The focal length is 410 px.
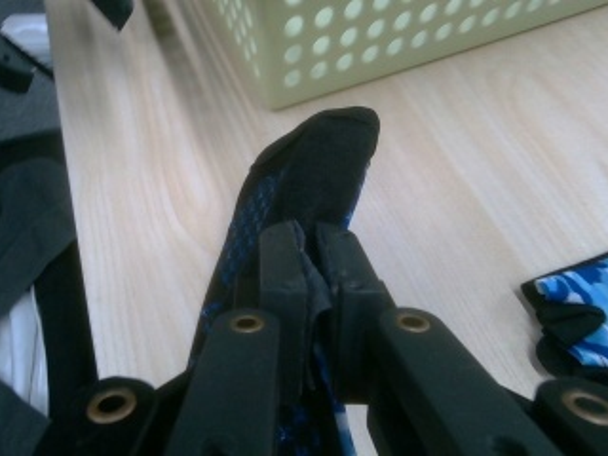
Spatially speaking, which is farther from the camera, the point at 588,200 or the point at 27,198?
the point at 27,198

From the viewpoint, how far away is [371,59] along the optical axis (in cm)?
22.4

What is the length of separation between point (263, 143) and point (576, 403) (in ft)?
0.612

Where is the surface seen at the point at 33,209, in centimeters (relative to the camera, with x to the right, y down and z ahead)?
(-19.7, -1.3, 28.2)

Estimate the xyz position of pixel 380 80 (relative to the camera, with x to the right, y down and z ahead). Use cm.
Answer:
(4.4, -8.5, 24.4)

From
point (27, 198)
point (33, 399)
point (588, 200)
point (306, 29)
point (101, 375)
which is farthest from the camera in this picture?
point (27, 198)

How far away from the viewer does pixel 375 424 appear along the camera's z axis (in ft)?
0.238

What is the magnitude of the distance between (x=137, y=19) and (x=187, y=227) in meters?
0.167

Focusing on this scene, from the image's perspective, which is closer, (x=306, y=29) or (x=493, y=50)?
(x=306, y=29)

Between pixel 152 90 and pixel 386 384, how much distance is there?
0.744ft

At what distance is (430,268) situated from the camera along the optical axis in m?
0.190

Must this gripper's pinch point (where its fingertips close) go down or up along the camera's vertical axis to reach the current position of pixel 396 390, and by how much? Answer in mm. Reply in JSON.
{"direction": "down", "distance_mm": 18}

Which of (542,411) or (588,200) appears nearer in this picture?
(542,411)

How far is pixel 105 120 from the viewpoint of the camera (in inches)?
8.92

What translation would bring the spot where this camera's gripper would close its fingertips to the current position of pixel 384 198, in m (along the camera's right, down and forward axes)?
(0.041, -0.021, 0.094)

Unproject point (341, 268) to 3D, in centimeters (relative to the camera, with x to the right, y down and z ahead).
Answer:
(0.7, 0.8, 8.1)

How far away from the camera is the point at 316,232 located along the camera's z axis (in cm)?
9.5

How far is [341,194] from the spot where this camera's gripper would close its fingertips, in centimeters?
2.1

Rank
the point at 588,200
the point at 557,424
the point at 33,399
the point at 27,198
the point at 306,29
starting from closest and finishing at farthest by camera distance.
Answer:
the point at 557,424, the point at 306,29, the point at 588,200, the point at 33,399, the point at 27,198

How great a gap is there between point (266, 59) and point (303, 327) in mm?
157

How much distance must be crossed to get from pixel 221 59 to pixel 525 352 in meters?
0.222

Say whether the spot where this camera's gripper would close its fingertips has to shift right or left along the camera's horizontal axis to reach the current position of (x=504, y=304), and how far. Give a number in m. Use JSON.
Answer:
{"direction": "right", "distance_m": 0.087}

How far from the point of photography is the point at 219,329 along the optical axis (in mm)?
66

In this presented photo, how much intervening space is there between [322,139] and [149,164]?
0.438ft

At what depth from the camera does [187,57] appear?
0.251 metres

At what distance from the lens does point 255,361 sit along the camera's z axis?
0.059 meters

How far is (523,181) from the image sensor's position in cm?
21.4
